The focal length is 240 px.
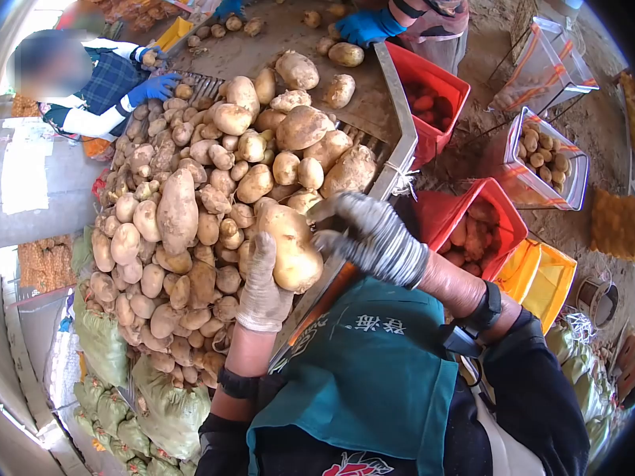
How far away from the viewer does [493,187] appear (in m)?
0.47

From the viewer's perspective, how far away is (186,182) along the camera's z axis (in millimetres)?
397

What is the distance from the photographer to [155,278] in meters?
0.46

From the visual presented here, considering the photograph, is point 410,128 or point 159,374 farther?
point 159,374

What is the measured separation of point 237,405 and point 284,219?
0.26 m

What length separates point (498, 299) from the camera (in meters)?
0.23

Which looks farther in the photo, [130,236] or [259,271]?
[130,236]

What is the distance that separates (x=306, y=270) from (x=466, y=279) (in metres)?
0.19

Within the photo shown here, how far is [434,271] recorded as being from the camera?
0.24 metres

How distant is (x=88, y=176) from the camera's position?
150.1 centimetres

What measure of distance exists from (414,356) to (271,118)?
0.49 m

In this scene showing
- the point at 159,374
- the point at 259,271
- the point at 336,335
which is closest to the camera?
the point at 259,271

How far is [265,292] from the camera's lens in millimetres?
270

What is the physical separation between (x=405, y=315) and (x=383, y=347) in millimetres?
90

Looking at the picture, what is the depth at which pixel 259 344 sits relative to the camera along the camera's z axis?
0.29 meters

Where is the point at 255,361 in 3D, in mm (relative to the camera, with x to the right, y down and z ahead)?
(-79, 163, 285)

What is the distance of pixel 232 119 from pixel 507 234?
81.1 centimetres

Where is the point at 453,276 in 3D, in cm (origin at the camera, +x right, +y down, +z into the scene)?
(15.6, 4.3, 24.4)

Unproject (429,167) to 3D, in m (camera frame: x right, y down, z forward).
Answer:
(0.539, -0.337, 1.042)

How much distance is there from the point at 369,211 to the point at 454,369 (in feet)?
0.59

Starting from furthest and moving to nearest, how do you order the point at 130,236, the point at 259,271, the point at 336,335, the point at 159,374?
the point at 159,374 > the point at 130,236 > the point at 336,335 > the point at 259,271

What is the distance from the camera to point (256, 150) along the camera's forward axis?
42.7cm
